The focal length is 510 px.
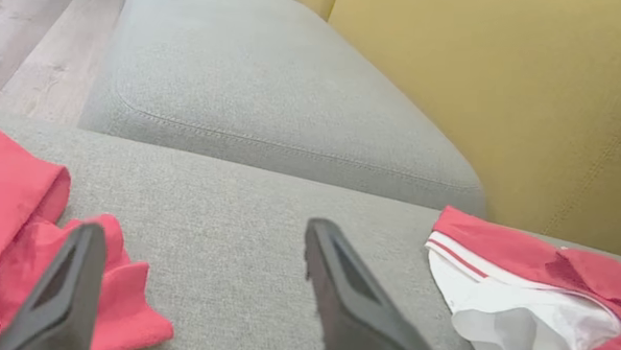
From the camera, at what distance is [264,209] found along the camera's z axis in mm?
387

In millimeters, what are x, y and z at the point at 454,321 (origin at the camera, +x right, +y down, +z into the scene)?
(81, 85, 313)

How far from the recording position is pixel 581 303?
0.32m

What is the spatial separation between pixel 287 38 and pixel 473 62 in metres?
0.33

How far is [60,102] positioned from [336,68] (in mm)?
752

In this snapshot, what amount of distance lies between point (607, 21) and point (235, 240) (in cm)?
62.4

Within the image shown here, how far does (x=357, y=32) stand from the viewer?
1.42 metres

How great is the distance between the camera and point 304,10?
57.72 inches

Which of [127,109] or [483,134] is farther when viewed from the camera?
[483,134]

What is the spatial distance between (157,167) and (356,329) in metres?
0.34

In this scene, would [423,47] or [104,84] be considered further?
[423,47]

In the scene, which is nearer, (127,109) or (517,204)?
(127,109)

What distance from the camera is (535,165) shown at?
0.77 meters

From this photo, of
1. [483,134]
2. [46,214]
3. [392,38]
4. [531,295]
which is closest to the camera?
[46,214]

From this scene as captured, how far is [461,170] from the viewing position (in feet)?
2.53

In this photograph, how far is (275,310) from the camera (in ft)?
0.94

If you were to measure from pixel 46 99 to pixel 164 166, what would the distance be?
3.311 feet

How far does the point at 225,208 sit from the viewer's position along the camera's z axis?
1.211 feet

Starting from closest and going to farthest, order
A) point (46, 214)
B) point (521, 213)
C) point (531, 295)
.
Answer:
point (46, 214) < point (531, 295) < point (521, 213)

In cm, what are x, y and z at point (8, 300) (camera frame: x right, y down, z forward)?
(-13.3, 5.6, 20.4)

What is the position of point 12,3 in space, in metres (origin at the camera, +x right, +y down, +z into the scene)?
(-1.127, -0.664, 1.780)

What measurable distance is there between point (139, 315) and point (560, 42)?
736mm

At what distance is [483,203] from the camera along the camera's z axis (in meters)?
0.79
